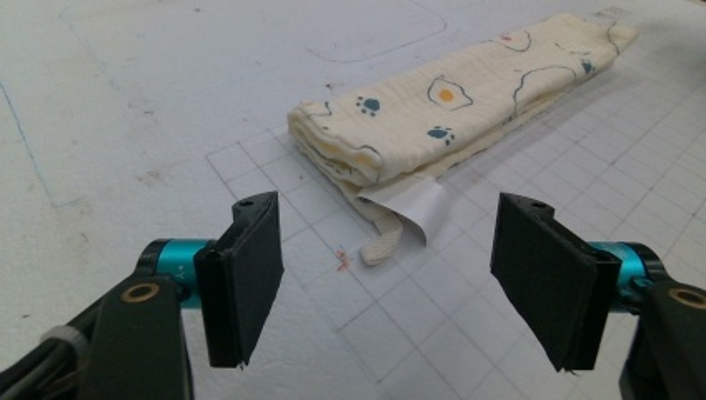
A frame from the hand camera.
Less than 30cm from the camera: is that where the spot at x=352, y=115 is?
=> yes
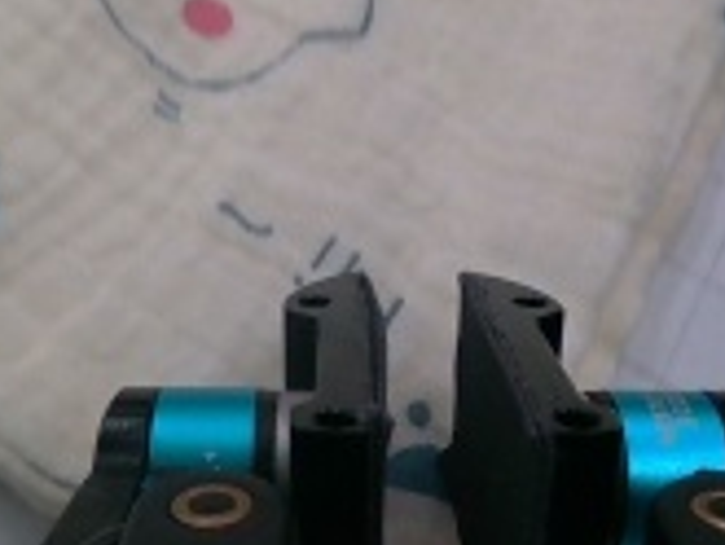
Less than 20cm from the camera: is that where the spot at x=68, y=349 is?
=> yes
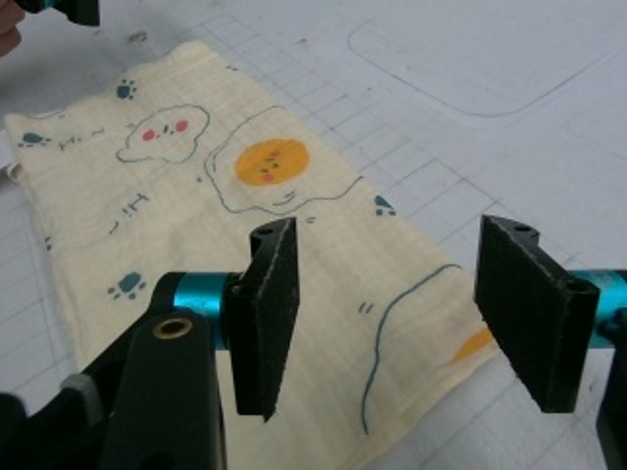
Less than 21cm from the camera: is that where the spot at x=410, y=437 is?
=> yes
